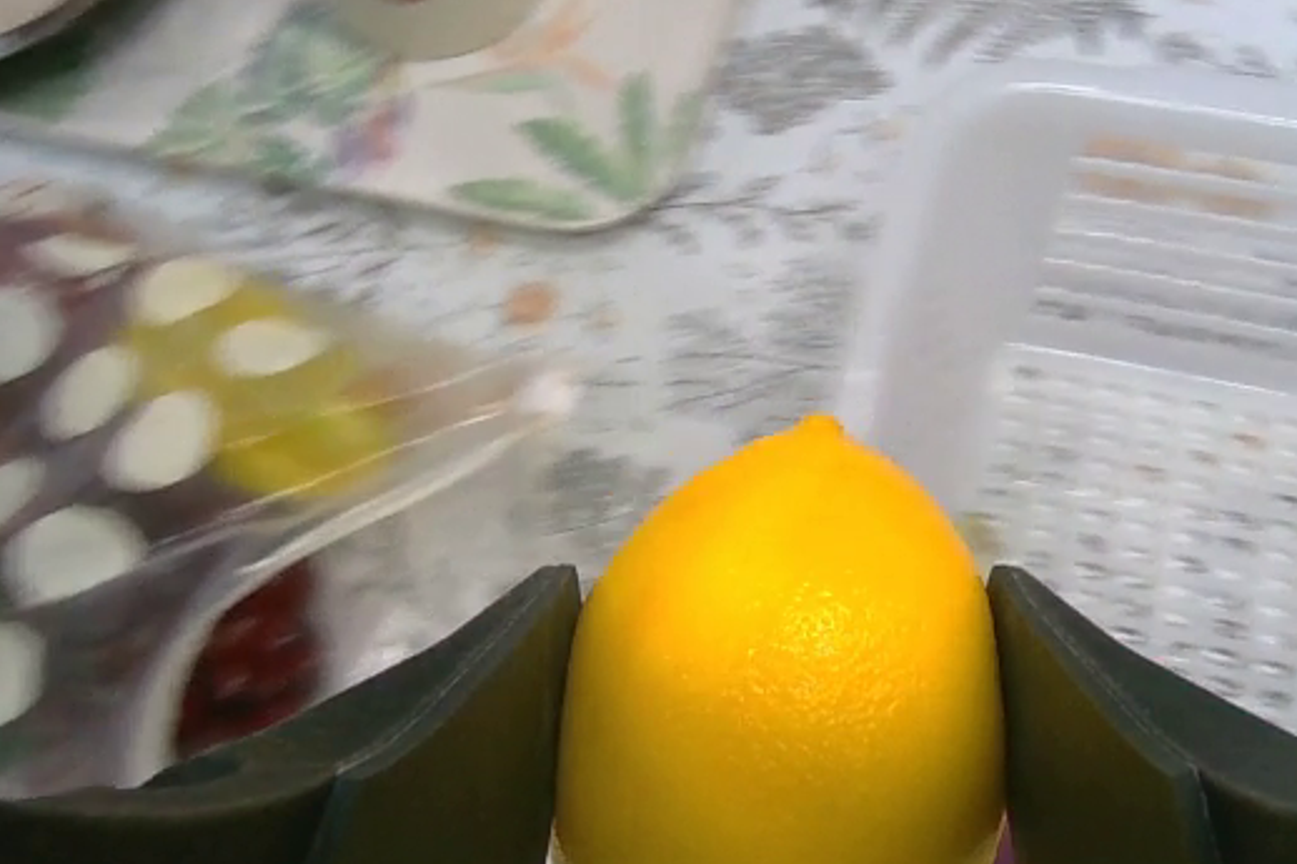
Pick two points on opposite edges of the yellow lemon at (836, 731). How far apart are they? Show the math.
Actual size ~ 5.7 cm
Edges: (562, 731), (1000, 731)
Size in pixels = 1000 - 562 = 438 px
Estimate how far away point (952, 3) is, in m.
0.414
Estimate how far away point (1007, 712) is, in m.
0.135
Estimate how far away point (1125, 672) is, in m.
0.101
